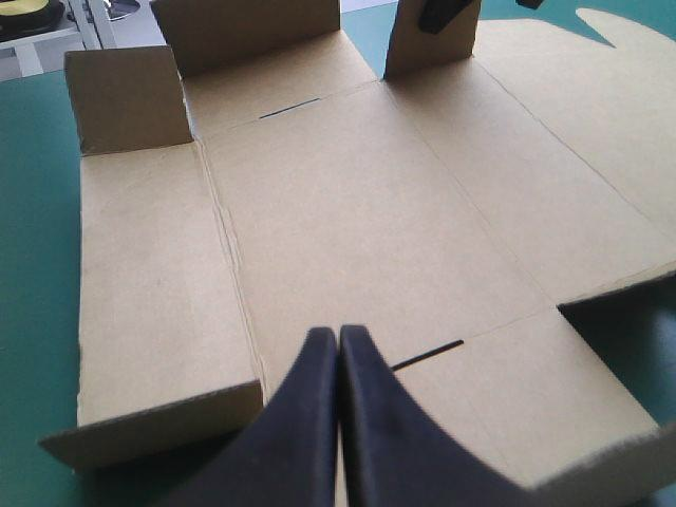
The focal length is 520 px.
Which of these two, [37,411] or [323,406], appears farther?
[37,411]

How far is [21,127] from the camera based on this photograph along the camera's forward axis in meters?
0.55

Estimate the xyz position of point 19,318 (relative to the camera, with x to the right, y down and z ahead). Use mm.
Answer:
(-209, 61, 351)

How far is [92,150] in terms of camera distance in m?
0.42

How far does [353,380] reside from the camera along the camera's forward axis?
0.300 feet

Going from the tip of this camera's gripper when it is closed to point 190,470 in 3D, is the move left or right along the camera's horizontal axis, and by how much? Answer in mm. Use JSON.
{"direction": "left", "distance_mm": 74}

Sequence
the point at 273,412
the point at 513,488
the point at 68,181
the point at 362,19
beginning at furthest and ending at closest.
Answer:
the point at 362,19 → the point at 68,181 → the point at 273,412 → the point at 513,488

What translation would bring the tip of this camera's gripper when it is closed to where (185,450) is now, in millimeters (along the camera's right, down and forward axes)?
(-79, 86, 156)

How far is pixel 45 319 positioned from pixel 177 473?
15.3cm

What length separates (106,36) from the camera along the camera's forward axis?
73.26 inches

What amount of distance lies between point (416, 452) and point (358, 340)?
4.1cm

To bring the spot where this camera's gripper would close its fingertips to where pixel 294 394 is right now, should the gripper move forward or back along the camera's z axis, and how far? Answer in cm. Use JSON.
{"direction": "back", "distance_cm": 3.3}

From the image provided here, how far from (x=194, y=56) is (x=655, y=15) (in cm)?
60.6

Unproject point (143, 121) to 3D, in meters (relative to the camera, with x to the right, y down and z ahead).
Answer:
(-0.150, -0.083, 0.414)

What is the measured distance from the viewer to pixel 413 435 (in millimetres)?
75

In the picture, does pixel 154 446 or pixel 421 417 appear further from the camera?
pixel 154 446

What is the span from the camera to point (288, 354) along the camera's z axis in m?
0.29

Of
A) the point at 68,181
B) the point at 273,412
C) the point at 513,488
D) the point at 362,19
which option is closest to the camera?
the point at 513,488

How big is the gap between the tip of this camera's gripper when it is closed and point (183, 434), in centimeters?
17.9

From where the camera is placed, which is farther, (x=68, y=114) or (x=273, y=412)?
(x=68, y=114)

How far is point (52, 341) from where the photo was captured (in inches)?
13.22

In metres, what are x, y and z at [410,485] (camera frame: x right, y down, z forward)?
(0.009, 0.030, 0.061)

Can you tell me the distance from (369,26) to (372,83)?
12.06 inches

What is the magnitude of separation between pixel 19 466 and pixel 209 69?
13.94 inches

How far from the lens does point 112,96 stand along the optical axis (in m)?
0.40

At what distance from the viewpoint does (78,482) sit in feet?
0.88

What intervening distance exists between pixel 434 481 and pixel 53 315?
352mm
